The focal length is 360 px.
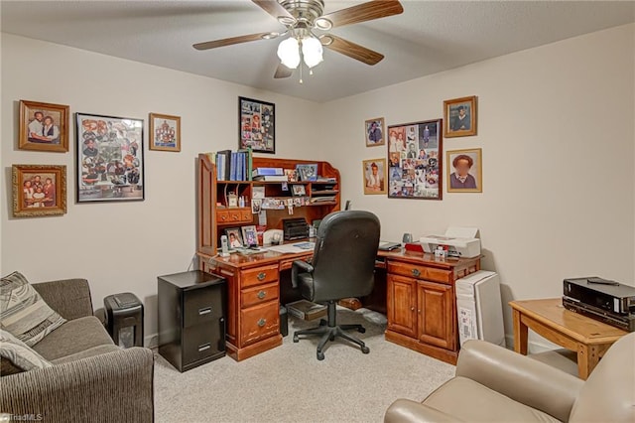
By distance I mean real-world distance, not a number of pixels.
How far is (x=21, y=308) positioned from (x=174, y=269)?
3.89ft

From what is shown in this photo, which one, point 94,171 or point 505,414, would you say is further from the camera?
point 94,171

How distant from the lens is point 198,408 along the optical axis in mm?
2201

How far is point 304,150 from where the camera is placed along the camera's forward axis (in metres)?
4.35

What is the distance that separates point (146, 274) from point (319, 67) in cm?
235

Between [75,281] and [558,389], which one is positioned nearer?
[558,389]

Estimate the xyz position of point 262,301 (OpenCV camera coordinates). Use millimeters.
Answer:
(-456, 744, 2965)

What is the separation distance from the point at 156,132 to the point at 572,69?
332 cm

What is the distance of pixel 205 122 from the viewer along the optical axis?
343 cm

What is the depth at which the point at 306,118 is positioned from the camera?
4352 millimetres

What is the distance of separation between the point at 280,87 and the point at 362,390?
2.97m

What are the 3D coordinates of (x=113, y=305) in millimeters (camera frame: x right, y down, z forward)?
(-1503, 691, 2637)

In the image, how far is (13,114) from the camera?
96.5 inches

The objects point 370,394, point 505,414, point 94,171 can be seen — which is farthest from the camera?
point 94,171

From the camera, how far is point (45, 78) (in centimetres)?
256

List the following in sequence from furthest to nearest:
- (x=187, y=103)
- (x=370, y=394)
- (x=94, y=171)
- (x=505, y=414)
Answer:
1. (x=187, y=103)
2. (x=94, y=171)
3. (x=370, y=394)
4. (x=505, y=414)

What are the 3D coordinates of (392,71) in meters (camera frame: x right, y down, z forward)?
(0.70, -1.30, 3.33)

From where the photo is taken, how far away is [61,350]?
2039mm

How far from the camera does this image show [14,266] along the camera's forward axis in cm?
246

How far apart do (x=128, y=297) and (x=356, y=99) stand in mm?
3045

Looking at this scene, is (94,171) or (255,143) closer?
(94,171)

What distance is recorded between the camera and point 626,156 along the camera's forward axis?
2.43 metres

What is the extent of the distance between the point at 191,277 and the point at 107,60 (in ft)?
6.09
